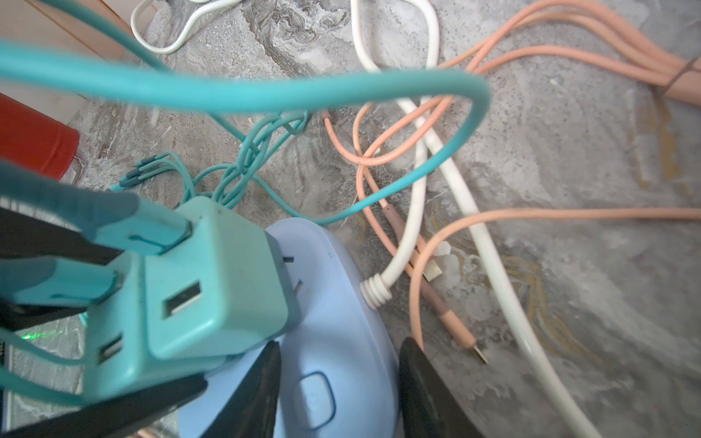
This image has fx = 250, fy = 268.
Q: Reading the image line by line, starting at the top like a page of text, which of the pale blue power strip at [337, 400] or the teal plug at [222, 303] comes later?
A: The pale blue power strip
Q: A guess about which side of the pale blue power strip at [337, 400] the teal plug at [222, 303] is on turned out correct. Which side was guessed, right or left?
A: Left
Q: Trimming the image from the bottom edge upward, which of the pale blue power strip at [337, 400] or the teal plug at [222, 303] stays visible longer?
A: The teal plug
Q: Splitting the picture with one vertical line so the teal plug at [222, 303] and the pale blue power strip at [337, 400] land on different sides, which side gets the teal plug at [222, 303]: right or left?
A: Left
